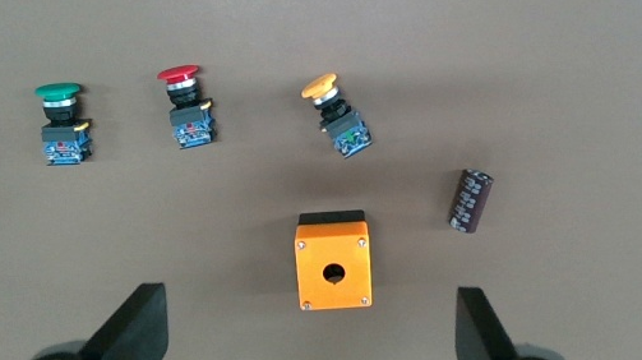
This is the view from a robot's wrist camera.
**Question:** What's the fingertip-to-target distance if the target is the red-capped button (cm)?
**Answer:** about 35.7 cm

